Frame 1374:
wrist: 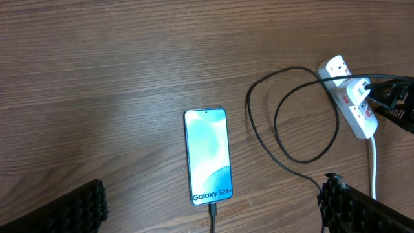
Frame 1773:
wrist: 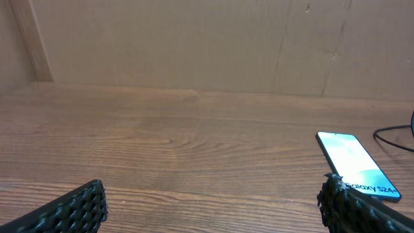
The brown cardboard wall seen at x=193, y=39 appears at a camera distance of 56 cm.
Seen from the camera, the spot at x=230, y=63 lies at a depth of 58 cm.
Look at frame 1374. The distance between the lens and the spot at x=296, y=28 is 46 cm.
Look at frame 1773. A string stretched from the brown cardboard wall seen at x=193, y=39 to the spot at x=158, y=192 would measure 41 cm.
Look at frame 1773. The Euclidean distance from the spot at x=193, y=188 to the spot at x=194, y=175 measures 3 cm.
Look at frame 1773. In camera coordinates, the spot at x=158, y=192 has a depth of 30 cm.
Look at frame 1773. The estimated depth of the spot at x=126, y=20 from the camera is 54 cm.
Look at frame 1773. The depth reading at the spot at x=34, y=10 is 55 cm.
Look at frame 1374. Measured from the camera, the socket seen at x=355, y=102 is 43 cm away.
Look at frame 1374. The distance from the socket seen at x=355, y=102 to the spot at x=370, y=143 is 17 cm.
